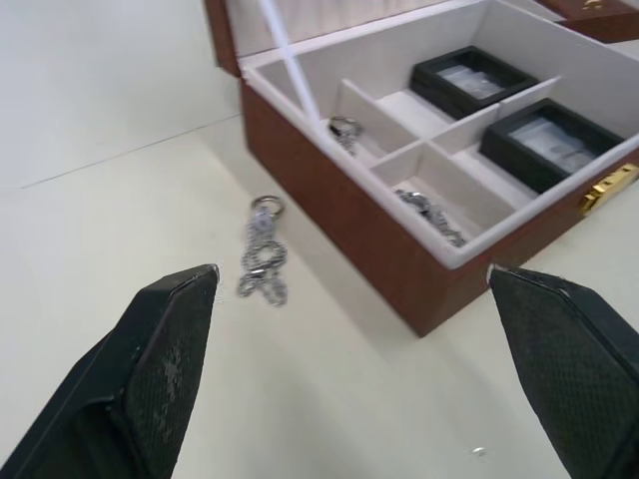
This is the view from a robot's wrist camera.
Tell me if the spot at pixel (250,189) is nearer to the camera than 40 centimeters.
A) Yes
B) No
A)
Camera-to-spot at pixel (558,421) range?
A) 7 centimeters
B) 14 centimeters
A)
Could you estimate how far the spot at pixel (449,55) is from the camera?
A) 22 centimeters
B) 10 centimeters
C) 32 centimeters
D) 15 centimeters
C)
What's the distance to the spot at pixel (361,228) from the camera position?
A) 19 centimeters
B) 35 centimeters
A)
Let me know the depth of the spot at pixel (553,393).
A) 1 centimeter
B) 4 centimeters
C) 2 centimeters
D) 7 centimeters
D)
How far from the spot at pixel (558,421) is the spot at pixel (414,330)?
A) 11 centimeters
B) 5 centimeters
A)
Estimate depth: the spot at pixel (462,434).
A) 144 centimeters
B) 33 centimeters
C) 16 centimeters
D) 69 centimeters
C)
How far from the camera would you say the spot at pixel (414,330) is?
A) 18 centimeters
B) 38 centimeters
A)
